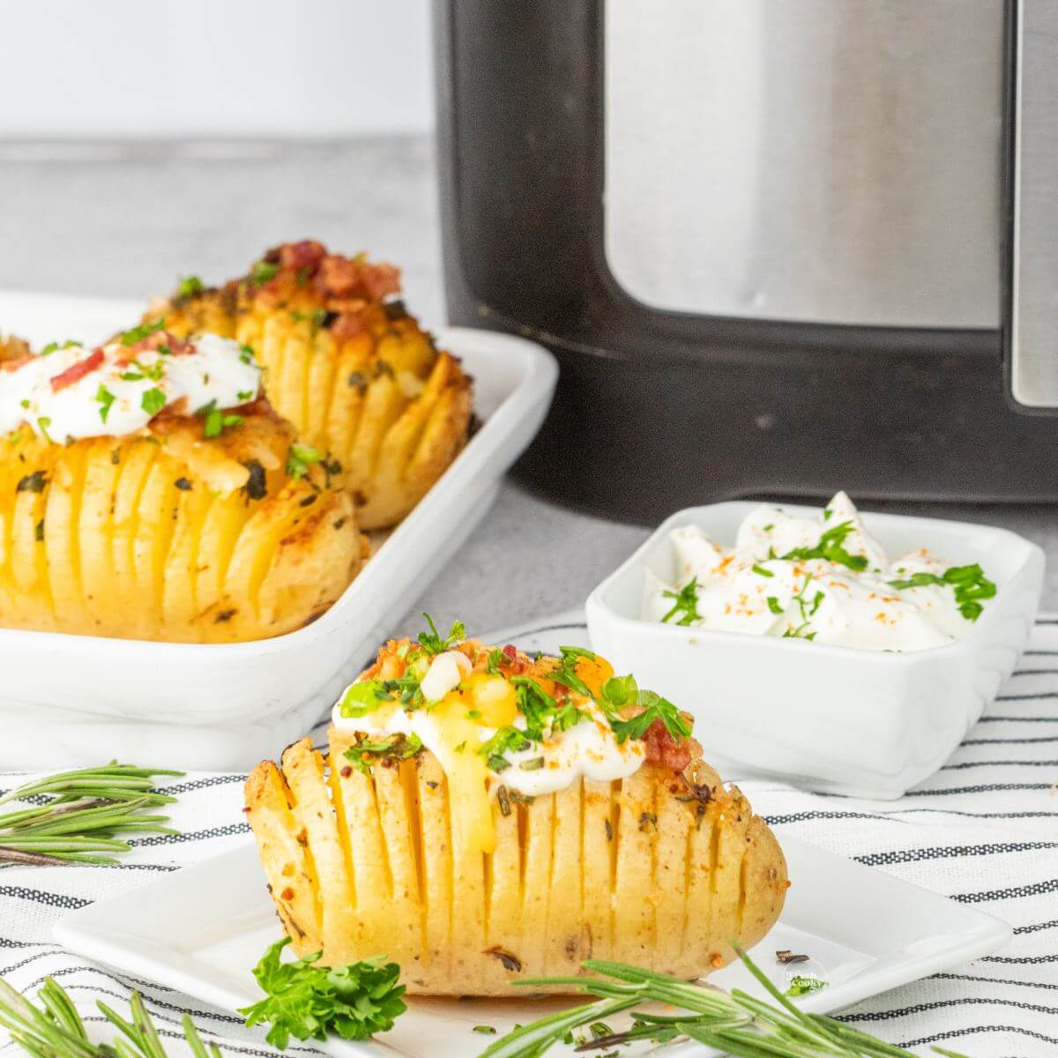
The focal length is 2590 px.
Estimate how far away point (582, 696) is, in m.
0.472
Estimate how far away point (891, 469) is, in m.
0.674
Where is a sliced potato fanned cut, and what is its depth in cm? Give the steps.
Location: (340, 368)
Endpoints: (245, 276), (443, 470)
Size in the image = sqrt((443 - 245)**2 + (470 - 276)**2) = 277 px
Physical size ~ 7.3 cm
Distance = focal length * physical size / size in the image = 2590 * 7.3 / 277 = 68.3 cm
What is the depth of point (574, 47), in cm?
66.0
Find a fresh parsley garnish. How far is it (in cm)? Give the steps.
Location: (324, 999)
Endpoints: (243, 1007), (402, 1001)
Size in the image = sqrt((402 - 243)**2 + (1007 - 1001)**2) = 159 px
Physical size ~ 2.7 cm
Distance = focal length * physical size / size in the image = 2590 * 2.7 / 159 = 44.0 cm
